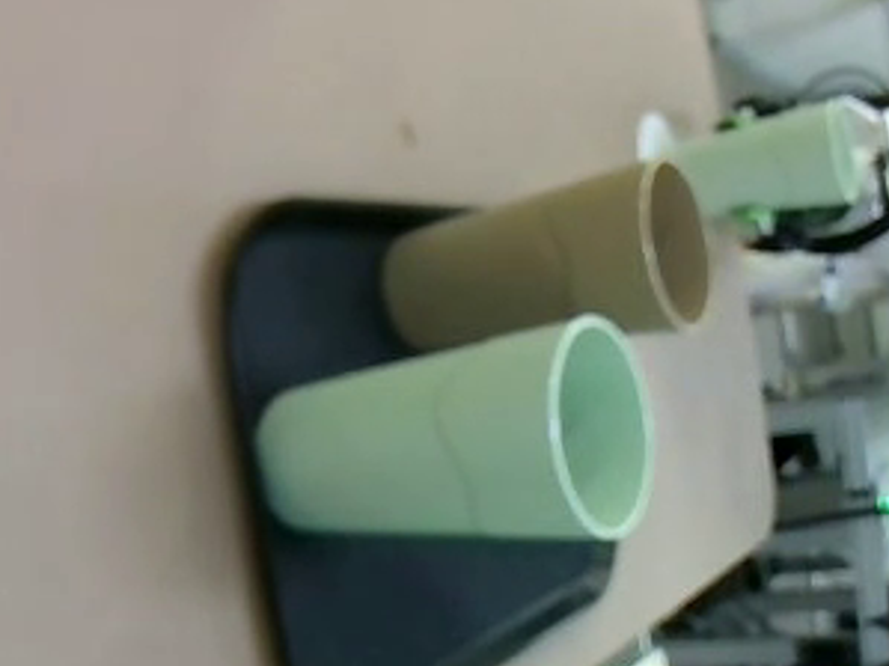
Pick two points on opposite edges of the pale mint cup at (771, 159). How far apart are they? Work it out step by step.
Physical size ≈ 7.2 cm
Opposite edges: (763, 120), (781, 208)
Size in the image = sqrt((781 - 763)^2 + (208 - 120)^2) = 90 px
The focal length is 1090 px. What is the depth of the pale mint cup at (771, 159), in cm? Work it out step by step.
Distance from the camera = focal length * physical size / size in the image = 1090 * 7.2 / 90 = 87.2 cm
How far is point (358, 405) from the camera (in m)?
0.442
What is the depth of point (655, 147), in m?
0.926
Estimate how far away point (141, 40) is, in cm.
43.0
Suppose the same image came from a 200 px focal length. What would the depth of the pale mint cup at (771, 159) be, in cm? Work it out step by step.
Distance from the camera = focal length * physical size / size in the image = 200 * 7.2 / 90 = 16.0 cm
